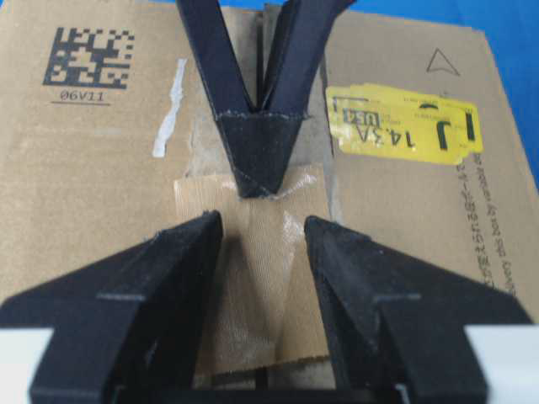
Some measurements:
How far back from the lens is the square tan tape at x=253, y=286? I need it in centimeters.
16.0
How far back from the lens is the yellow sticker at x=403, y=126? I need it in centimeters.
20.6
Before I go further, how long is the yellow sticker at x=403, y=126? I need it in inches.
2.4
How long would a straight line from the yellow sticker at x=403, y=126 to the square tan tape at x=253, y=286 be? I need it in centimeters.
8.9
